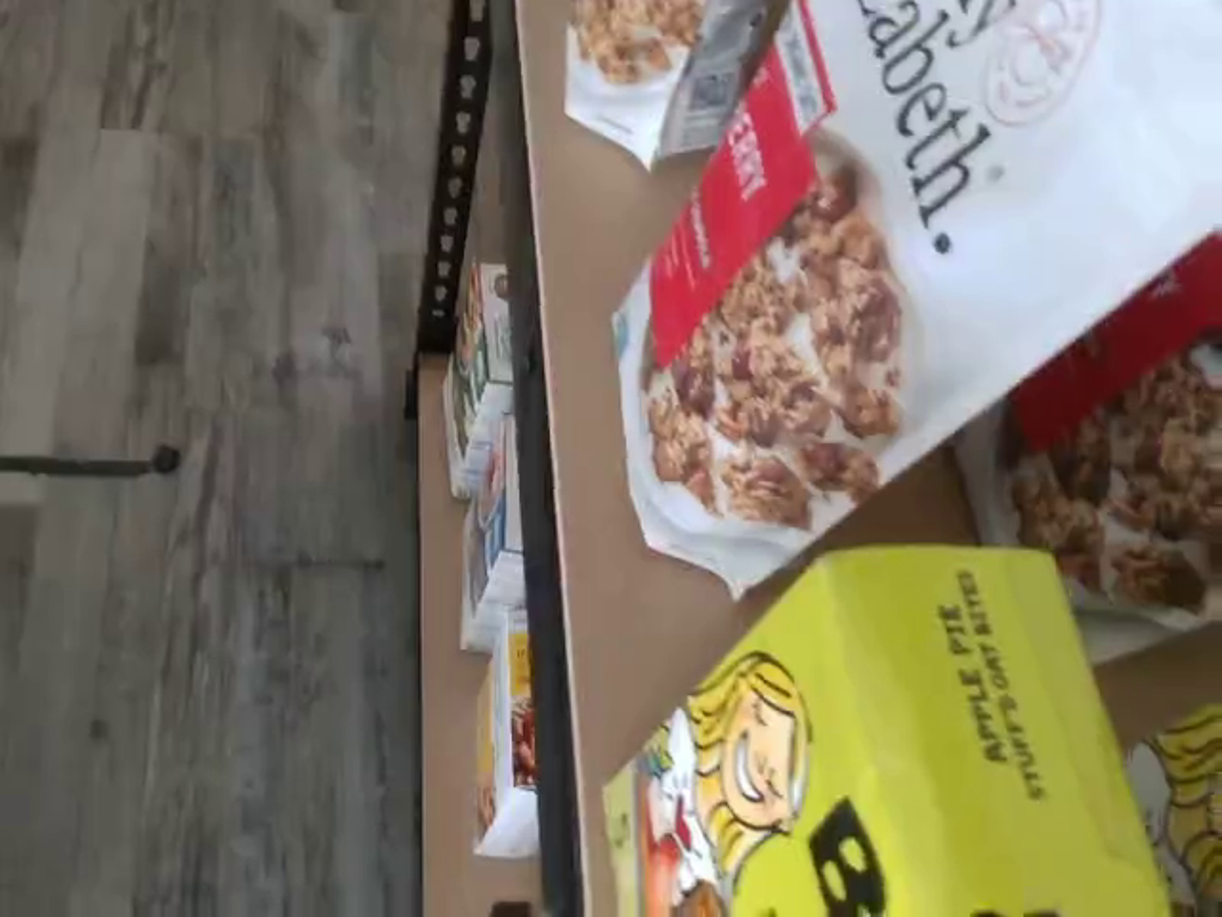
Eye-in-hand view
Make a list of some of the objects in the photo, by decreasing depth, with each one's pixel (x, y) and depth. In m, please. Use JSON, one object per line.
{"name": "small white box", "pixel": [478, 386], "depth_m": 0.964}
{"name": "small white box", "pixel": [506, 822], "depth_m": 0.854}
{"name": "white granola bag", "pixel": [657, 79], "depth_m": 0.429}
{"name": "white granola bag", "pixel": [1106, 461], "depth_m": 0.345}
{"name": "white granola bag", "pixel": [907, 209], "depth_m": 0.263}
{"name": "yellow cereal box", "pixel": [904, 732], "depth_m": 0.189}

